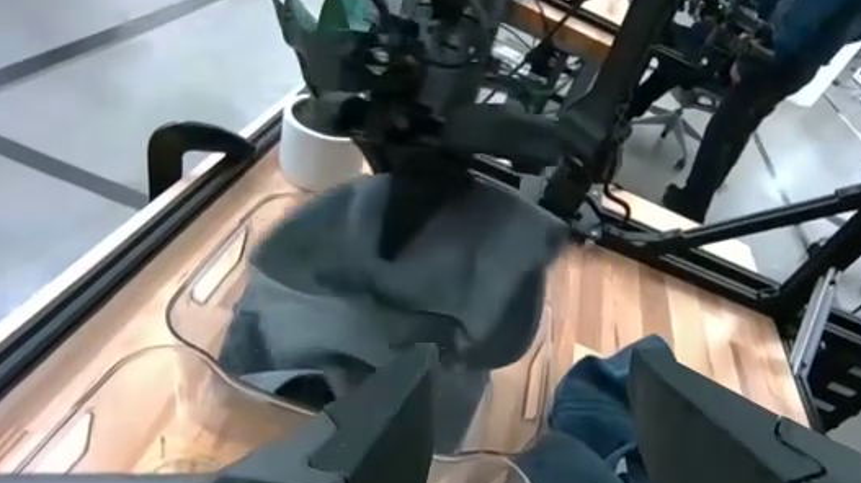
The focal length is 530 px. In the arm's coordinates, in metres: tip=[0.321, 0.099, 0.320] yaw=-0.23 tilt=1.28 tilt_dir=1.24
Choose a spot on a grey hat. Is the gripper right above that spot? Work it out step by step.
Grey hat: at (397, 278)
Spot straight below the gripper: below the image
Error right in the image ≈ -0.031 m
Error up in the image ≈ 0.221 m
Image right, in the arm's axes = (cos(yaw), sin(yaw)) = (cos(-0.23), sin(-0.23)) = (0.974, -0.228)
Image up, in the arm's axes = (-sin(yaw), cos(yaw)) = (0.228, 0.974)
Move = error right × image right + error up × image up = -0.031 × (0.974, -0.228) + 0.221 × (0.228, 0.974) = (0.020, 0.222) m
Goal = tip + move = (0.321, 0.099) + (0.020, 0.222) = (0.341, 0.321) m
Distance to move = √(0.020² + 0.222²) = 0.223 m
Lined up (within 0.02 m)? 0.223 ≥ 0.02, so no
